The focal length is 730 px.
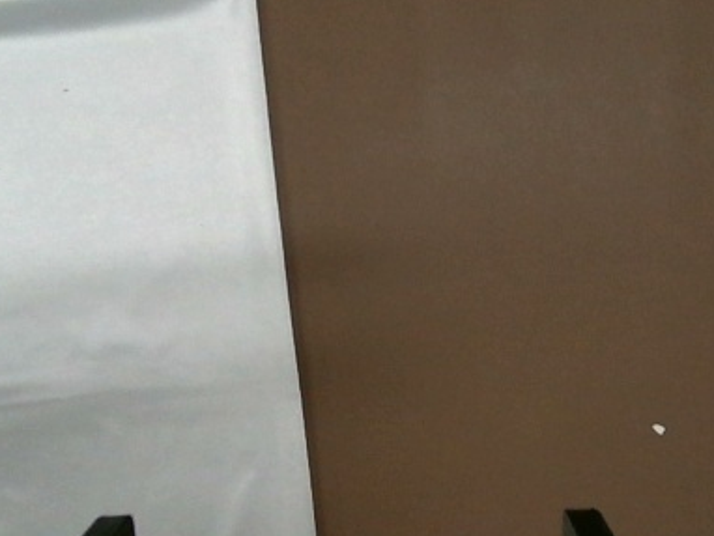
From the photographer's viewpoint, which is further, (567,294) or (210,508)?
(210,508)

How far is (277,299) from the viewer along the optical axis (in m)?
0.592

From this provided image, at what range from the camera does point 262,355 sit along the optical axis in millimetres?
598

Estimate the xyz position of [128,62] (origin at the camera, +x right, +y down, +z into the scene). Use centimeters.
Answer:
(-17.9, -16.2, 57.7)

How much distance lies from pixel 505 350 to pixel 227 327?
22.8 centimetres

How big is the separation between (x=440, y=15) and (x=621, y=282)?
0.844ft

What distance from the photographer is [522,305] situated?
580 mm

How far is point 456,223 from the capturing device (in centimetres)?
57.7

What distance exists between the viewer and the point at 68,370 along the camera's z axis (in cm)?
60.9

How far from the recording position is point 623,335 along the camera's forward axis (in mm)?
578

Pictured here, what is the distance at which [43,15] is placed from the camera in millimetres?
575

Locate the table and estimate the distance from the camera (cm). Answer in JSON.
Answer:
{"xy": [640, 180], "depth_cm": 56.3}

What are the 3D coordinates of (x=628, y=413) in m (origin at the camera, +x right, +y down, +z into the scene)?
(0.225, 0.120, 0.585)

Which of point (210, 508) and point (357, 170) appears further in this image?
point (210, 508)

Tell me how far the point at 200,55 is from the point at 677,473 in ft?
1.695

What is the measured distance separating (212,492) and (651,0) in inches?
20.99

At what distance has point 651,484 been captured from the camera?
59.0 centimetres
